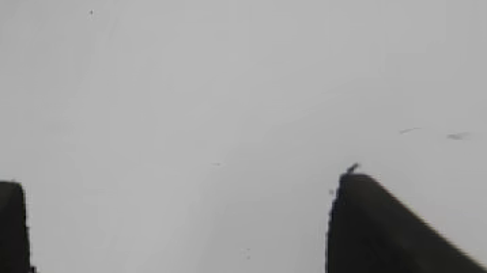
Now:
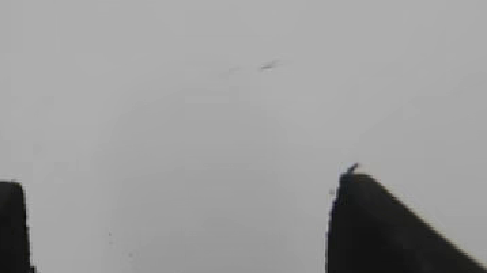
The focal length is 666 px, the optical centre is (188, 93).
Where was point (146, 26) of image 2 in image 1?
[337, 59]
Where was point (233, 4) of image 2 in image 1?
[433, 63]
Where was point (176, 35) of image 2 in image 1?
[364, 77]
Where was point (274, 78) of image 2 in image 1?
[455, 150]
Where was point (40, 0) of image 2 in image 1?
[243, 5]
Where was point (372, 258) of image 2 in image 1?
on the gripper
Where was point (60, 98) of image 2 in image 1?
[235, 103]
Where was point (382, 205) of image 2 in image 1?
on the gripper
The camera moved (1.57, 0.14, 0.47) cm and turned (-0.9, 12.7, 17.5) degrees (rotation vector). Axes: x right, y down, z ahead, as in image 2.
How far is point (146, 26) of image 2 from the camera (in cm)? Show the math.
In image 1: (337, 59)
Lens distortion: small
Without the rotation = (337, 59) rotated by (0.9, -12.7, -17.5) degrees = (171, 29)
Shift in x = 171 - 146 = 25 px
Pixels from centre = 171 - 188 = -17 px
Depth = (focal length × move right - pixels from centre × move ahead) / shift = (666 × 1.57 - (-17) × 0.47) / 25 = (1045.62 - (-7.99)) / 25 = 1053.61 / 25 = 42.1 cm
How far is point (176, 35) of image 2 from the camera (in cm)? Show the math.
In image 1: (364, 77)
Lens distortion: small
Without the rotation = (364, 77) rotated by (0.9, -12.7, -17.5) degrees = (201, 39)
Shift in x = 201 - 176 = 25 px
Pixels from centre = 201 - 188 = 13 px
Depth = (focal length × move right - pixels from centre × move ahead) / shift = (666 × 1.57 - 13 × 0.47) / 25 = (1045.62 - 6.11) / 25 = 1039.51 / 25 = 41.6 cm
